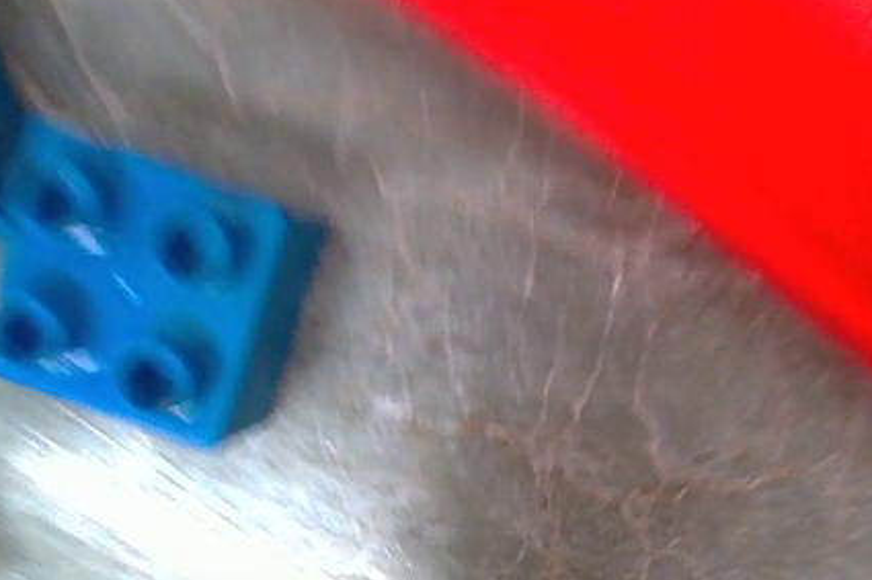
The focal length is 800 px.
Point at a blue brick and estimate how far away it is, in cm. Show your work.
Location: (154, 281)
Edges: (98, 409), (181, 171)
Apparent span = sqrt((181 - 98)^2 + (409 - 171)^2) = 252 px
Real span: about 3.1 cm
Depth = focal length * real span / apparent span = 800 * 3.1 / 252 = 9.8 cm
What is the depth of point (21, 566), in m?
0.123
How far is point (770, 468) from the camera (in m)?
0.116
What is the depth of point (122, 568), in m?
0.122
